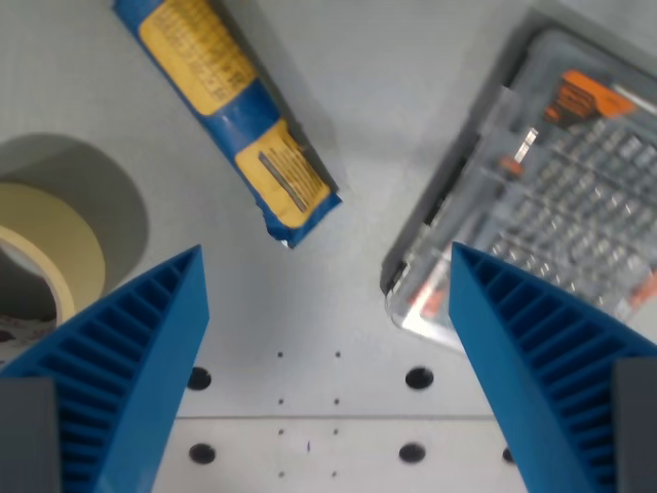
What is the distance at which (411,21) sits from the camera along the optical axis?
0.999 ft

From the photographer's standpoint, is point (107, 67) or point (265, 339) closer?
point (107, 67)

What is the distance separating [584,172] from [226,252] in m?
0.197

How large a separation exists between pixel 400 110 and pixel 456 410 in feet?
0.655

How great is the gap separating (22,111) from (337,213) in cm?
17.0

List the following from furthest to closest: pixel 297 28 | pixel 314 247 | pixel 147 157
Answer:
pixel 314 247 > pixel 147 157 > pixel 297 28

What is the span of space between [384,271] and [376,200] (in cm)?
4.4

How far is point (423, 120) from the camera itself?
0.325 m

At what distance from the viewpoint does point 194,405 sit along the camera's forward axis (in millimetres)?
399

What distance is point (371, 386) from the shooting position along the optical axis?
39.5 centimetres

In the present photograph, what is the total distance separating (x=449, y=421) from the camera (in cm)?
40.9

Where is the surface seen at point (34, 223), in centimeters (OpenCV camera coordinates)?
(-14.6, -1.5, 30.8)

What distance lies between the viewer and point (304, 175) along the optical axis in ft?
1.016

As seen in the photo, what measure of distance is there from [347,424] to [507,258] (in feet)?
0.509

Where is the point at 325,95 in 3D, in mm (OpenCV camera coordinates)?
(-3, -81, 318)

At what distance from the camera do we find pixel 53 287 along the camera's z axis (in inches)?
11.98

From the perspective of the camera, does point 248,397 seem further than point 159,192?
Yes

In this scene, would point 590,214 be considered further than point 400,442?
No

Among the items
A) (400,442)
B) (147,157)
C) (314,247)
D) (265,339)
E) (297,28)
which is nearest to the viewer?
(297,28)

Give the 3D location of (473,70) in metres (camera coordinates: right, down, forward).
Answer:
(0.072, -0.092, 0.315)

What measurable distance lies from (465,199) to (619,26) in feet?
0.364

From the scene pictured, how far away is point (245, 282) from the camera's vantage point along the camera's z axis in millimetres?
362

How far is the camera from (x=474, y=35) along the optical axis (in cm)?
30.8
